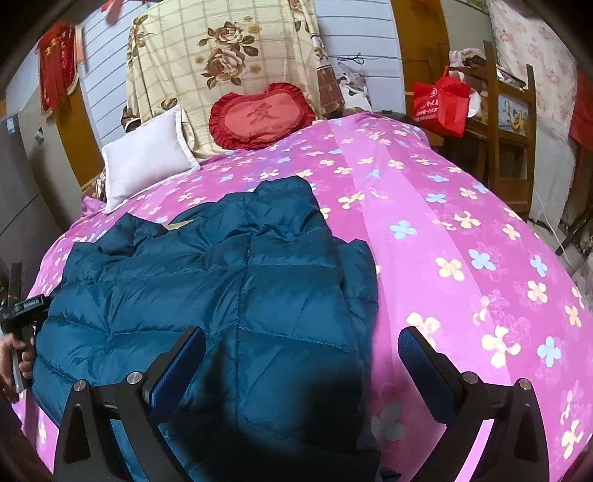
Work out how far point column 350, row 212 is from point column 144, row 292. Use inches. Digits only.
11
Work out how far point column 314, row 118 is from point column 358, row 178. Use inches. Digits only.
26
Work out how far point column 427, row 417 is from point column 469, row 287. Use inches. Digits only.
6
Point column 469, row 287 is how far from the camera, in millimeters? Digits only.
198
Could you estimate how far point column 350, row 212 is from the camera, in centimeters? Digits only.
33
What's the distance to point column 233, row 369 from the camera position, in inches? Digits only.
5
